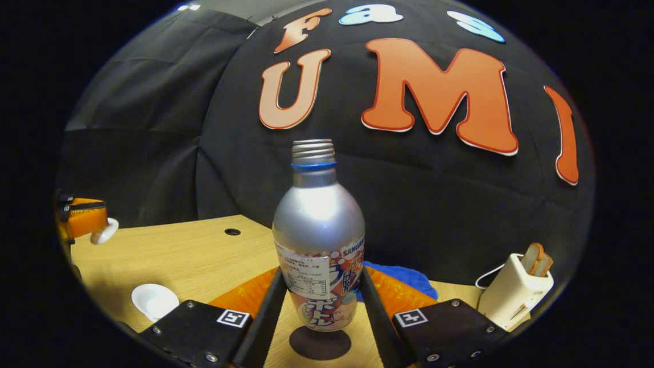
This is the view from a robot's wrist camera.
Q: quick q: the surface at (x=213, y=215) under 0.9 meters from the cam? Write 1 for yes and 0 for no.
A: 1
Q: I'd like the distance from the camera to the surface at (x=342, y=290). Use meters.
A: 0.096 meters.
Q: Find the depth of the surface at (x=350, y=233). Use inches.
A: 3.6 inches.
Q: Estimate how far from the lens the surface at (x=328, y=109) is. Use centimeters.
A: 39.7 centimeters.
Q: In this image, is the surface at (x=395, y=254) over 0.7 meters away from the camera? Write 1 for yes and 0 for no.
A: 0
